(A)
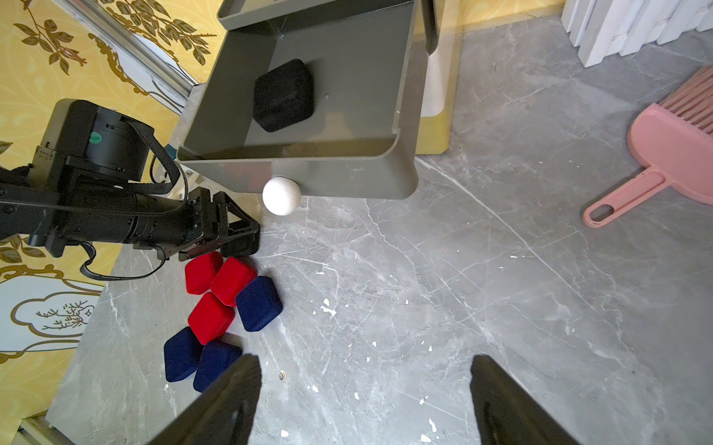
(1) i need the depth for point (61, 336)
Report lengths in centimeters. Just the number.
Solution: 53
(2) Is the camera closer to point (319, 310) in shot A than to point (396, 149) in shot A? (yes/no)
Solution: no
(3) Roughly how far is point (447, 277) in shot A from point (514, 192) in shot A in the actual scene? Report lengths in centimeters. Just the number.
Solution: 12
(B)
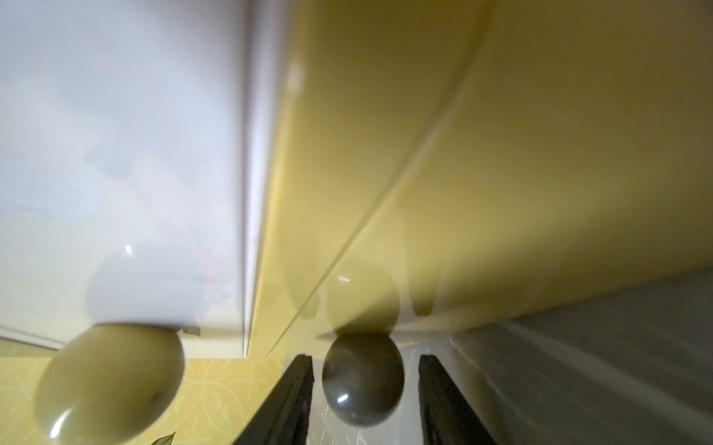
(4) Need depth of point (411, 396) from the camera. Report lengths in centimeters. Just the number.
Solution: 12
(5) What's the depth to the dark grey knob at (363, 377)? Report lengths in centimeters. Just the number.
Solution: 8
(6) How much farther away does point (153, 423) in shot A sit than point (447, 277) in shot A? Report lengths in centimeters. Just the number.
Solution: 9
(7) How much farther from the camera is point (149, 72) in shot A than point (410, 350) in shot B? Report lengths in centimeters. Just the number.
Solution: 52
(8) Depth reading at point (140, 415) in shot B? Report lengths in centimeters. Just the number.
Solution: 7
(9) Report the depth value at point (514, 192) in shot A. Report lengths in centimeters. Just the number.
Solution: 31
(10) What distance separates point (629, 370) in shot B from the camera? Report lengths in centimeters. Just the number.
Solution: 5
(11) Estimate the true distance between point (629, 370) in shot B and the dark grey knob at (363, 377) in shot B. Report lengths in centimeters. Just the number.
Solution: 6
